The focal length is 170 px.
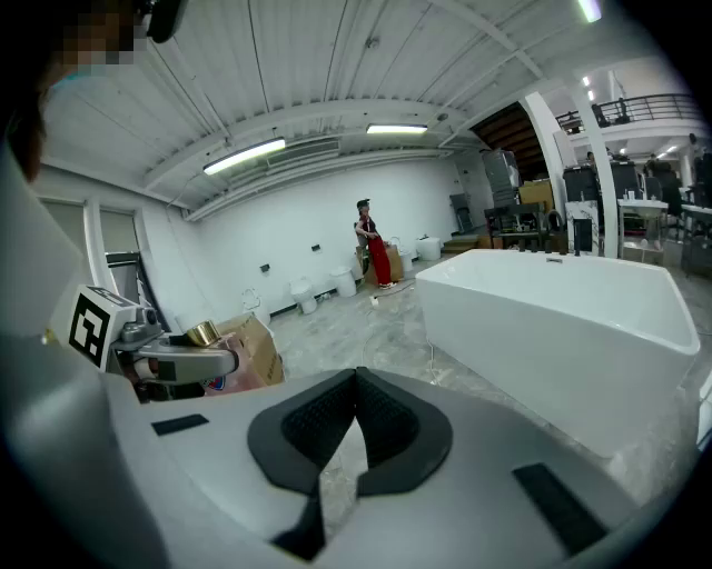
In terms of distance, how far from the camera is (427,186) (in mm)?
3685

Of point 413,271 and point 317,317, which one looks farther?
point 413,271

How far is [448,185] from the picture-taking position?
3.847 m

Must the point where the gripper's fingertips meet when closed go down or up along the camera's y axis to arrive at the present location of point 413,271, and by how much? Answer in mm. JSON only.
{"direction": "up", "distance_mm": 336}

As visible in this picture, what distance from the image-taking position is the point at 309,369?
1.397 m

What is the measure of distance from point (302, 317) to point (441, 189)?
451.2 centimetres

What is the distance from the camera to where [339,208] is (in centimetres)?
327.3

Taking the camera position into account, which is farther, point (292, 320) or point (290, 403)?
point (292, 320)

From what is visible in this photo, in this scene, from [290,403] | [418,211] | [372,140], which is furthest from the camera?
[418,211]

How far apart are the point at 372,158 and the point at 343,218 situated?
54.78 inches

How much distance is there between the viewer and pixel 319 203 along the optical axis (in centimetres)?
315.4

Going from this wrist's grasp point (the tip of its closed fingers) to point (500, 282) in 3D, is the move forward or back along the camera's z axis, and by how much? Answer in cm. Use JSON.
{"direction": "forward", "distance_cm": 63.8}

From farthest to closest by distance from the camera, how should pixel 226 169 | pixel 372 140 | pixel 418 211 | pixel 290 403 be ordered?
1. pixel 418 211
2. pixel 372 140
3. pixel 226 169
4. pixel 290 403

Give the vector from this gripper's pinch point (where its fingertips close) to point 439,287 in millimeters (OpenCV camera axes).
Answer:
(494, -46, 828)

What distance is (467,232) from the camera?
3.795 meters

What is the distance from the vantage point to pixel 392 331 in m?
1.583

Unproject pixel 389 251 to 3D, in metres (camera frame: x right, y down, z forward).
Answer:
(0.584, -0.619, 2.955)

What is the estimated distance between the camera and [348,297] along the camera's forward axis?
2.998m

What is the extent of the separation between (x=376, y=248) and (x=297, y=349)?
186.6cm

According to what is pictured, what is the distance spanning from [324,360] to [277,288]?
2.279 meters

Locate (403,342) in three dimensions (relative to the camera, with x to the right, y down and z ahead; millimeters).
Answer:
(391, 484, 1368)

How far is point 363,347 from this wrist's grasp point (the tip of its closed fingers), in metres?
1.479

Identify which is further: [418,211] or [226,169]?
[418,211]

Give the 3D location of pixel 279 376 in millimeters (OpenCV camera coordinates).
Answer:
(-674, 784, 1287)

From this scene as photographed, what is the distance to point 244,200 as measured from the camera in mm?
2675

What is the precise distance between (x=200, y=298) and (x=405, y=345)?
3.240 m

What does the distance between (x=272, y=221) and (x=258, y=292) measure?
4.730ft
